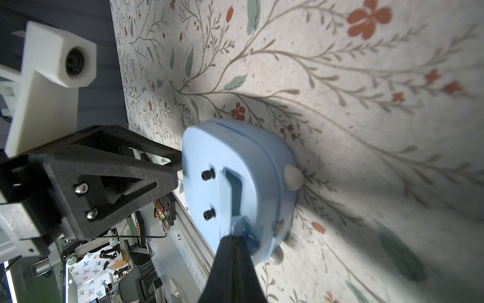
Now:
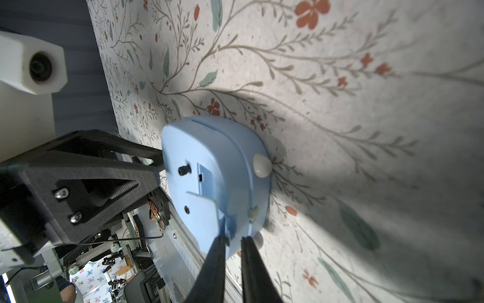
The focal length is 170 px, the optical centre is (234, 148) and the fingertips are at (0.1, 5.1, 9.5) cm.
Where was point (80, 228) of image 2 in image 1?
[95, 225]
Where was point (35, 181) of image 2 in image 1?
[58, 174]
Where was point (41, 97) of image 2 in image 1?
[70, 90]
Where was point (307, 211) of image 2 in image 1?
[339, 231]
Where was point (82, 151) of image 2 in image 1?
[102, 146]
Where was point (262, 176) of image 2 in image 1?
[292, 189]
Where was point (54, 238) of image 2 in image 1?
[69, 232]
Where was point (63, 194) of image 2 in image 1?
[83, 189]
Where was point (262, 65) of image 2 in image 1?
[301, 73]
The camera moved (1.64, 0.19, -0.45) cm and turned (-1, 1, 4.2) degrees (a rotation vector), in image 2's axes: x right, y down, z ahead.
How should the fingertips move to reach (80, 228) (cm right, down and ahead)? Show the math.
Same point in image 1: (95, 225)
Lens distortion: small
Corrected for the turn = (95, 225) rotated by (1, -1, -4.2) degrees = (97, 233)
Parallax in x = 97 − 80 = 17 px
Pixels from centre = 97 − 234 = -137 px
Depth = (focal length × move right − pixels from centre × move ahead) / parallax = (170 × 1.64 − (-137) × (-0.45)) / 17 = (278.8 − 61.65) / 17 = 217.15 / 17 = 12.8 cm
Right of the camera ≈ -11.6 cm
Down from the camera ≈ 5.7 cm
From the fingertips = (right, down, depth) − fingertips = (-11.6, 5.7, 12.8) − (0.1, 5.1, 9.5) = (-11.7, 0.6, 3.3) cm
Is that point where the fingertips would close? no
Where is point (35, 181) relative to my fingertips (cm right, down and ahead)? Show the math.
Same point in image 1: (58, 174)
Lens distortion: small
Corrected for the turn = (58, 174) rotated by (1, -1, -4.2) degrees = (55, 185)
Parallax in x = 55 − 35 = 20 px
Pixels from centre = 55 − 234 = -179 px
Depth = (focal length × move right − pixels from centre × move ahead) / parallax = (170 × 1.64 − (-179) × (-0.45)) / 20 = (278.8 − 80.55) / 20 = 198.25 / 20 = 9.9 cm
Right of the camera = (x − centre x) × depth / focal length = (35 − 234) × 9.9 / 170 = -11.6 cm
Down from the camera = (y − centre y) × depth / focal length = (181 − 148) × 9.9 / 170 = 1.9 cm
From the fingertips = (right, down, depth) − fingertips = (-11.6, 1.9, 9.9) − (0.1, 5.1, 9.5) = (-11.7, -3.2, 0.4) cm
Is that point where the fingertips would close? no
